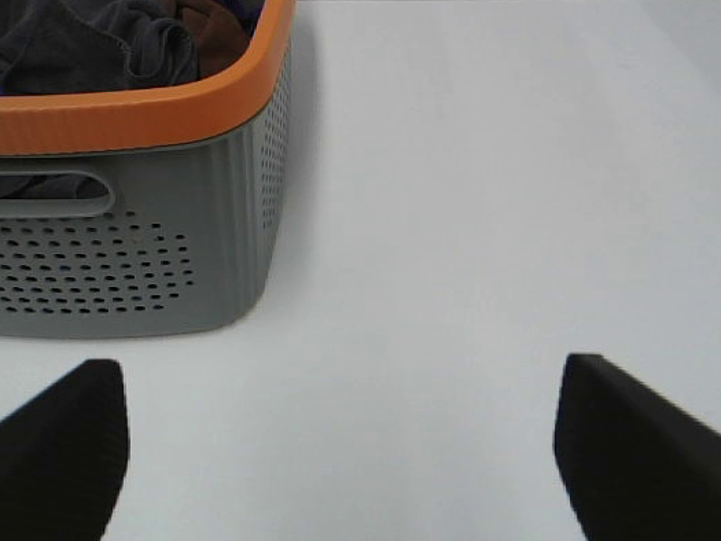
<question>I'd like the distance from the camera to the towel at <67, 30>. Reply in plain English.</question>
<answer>Maybe 0.430m.</answer>
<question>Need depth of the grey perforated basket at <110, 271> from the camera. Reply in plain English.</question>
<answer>It's 0.360m away.</answer>
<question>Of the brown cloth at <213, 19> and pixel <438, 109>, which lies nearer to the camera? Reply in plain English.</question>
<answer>The brown cloth at <213, 19> is closest.</answer>
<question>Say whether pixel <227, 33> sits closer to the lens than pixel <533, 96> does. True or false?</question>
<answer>True.</answer>
